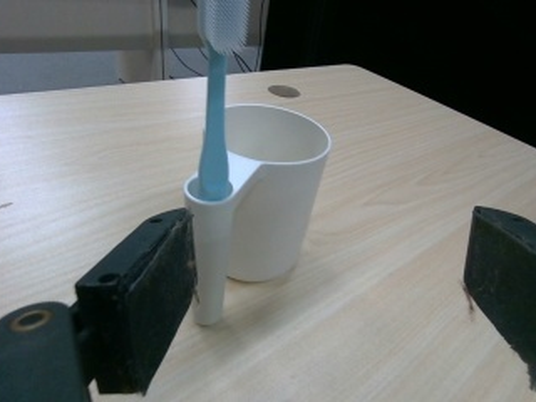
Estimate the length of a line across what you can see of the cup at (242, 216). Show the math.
Actual size ≈ 14.0 cm
Opposite edges: (212, 322), (274, 108)
Apparent size = sqrt((274 - 212)^2 + (322 - 108)^2) = 223 px
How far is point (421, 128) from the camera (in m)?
0.52
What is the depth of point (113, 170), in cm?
31.5
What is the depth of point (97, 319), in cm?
6.4
